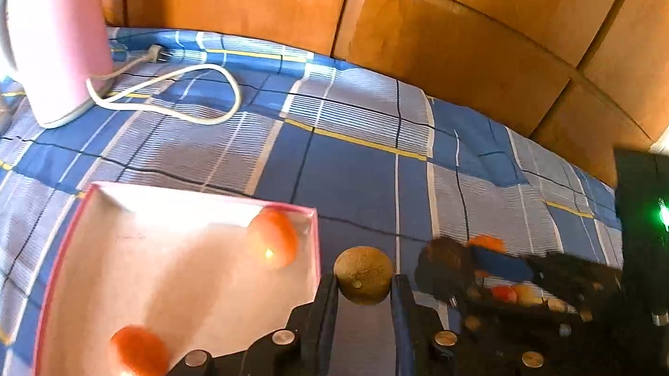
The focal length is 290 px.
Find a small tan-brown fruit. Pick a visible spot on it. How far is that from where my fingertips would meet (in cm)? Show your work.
Where the fingertips would meet: pixel (361, 281), depth ≈ 13.1 cm
Small tan-brown fruit: pixel (364, 275), depth ≈ 11.9 cm
Ahead = object depth - fingertip depth = 11.9 - 13.1 = -1.2 cm
Right of the fingertips ≈ 0.1 cm
Down from the fingertips ≈ -0.6 cm
Total distance = √(ahead² + right² + down²) = √((-1.2)² + 0.1² + (-0.6)²) = 1.3 cm
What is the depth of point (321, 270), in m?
0.212
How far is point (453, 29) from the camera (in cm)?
34.4
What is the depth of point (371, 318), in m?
0.198
